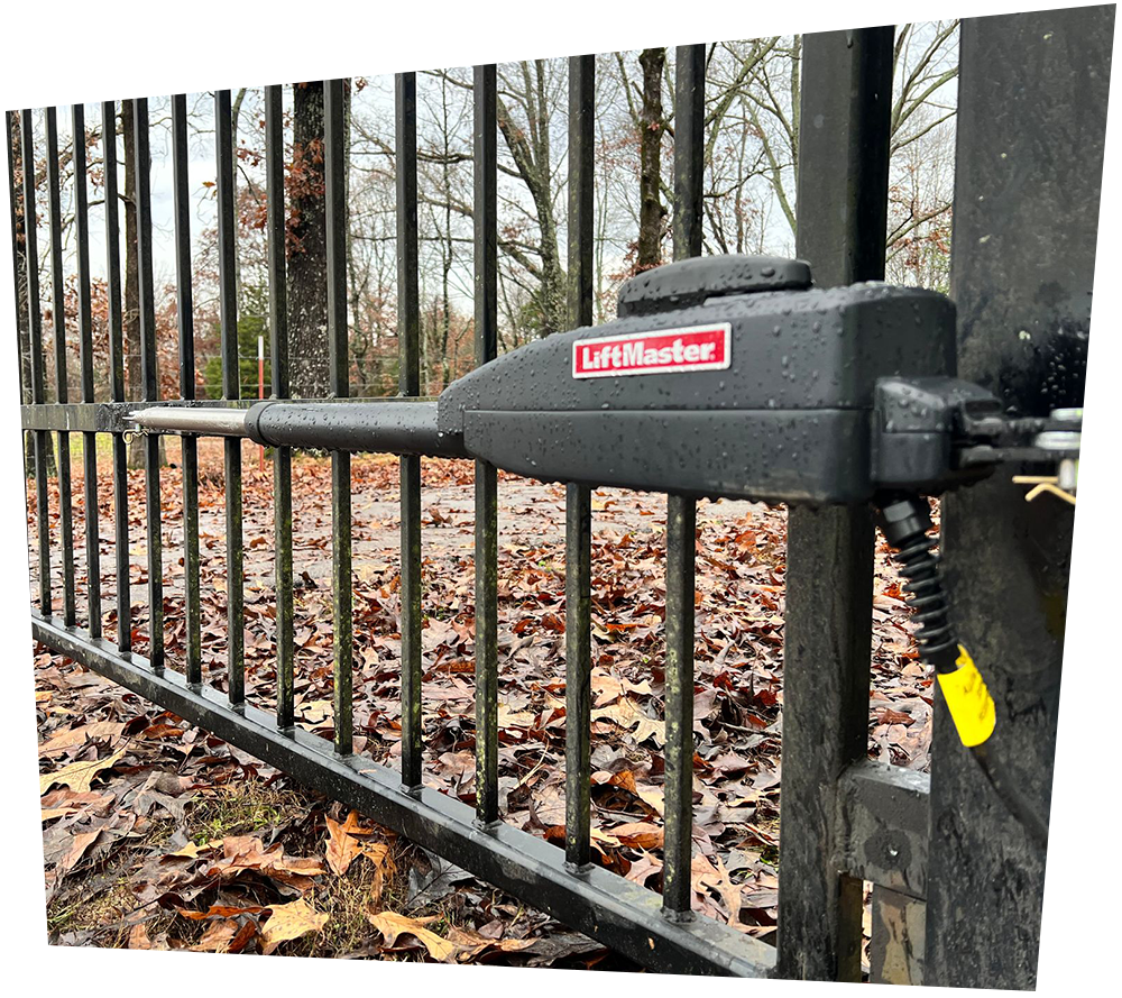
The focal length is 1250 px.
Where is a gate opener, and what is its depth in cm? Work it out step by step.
Pixel: (732, 418)
Endpoints: (139, 411), (1075, 465)
Span in pixels = √((1075 - 139)² + (465 - 411)²) = 938 px
True span ≈ 71.5 cm
Distance from the camera = focal length · true span / span in pixels = 1250 · 71.5 / 938 = 95.3 cm
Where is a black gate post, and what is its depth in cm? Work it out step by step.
Pixel: (992, 519)
Endpoints: (978, 983), (1039, 14)
Span in pixels = √((1039 - 978)² + (983 - 14)²) = 971 px
True span ≈ 76.5 cm
Distance from the camera = focal length · true span / span in pixels = 1250 · 76.5 / 971 = 98.5 cm
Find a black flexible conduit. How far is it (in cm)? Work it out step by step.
Pixel: (941, 637)
Endpoints: (891, 499), (1039, 845)
Span in pixels = √((1039 - 891)² + (845 - 499)²) = 376 px
True span ≈ 27.7 cm
Distance from the camera = focal length · true span / span in pixels = 1250 · 27.7 / 376 = 92.1 cm
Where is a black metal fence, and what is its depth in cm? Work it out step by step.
Pixel: (822, 541)
Endpoints: (21, 400), (1058, 580)
Span in pixels = √((1058 - 21)² + (580 - 400)²) = 1053 px
True span ≈ 97.2 cm
Distance from the camera = focal length · true span / span in pixels = 1250 · 97.2 / 1053 = 115.4 cm
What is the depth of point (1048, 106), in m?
0.95
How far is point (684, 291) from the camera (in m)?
1.01
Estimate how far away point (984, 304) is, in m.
0.99
